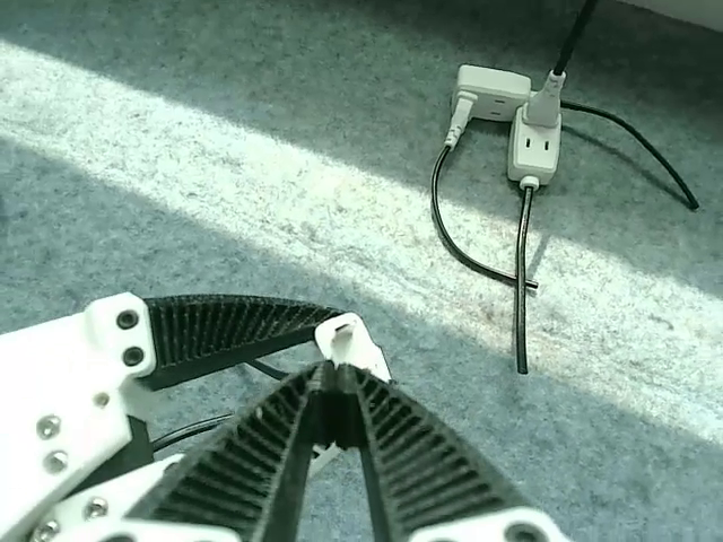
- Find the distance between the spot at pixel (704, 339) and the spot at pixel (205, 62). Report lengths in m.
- about 0.373 meters
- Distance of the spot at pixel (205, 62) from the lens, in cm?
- about 36.4 centimeters
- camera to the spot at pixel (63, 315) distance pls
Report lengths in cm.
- about 29.1 centimeters
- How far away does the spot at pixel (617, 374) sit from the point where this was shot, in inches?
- about 11.5 inches
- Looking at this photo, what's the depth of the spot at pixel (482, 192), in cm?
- about 33.4 centimeters
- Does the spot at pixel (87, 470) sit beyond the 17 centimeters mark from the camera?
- no
